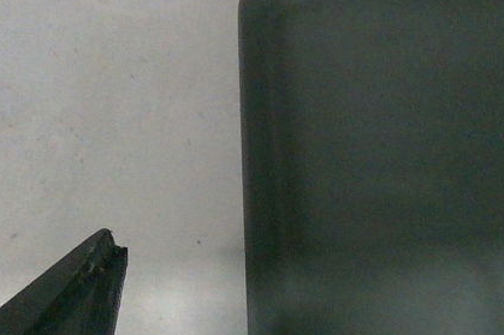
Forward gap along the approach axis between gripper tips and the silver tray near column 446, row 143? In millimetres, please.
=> 53 millimetres ahead.
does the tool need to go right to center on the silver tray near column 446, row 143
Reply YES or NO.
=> YES
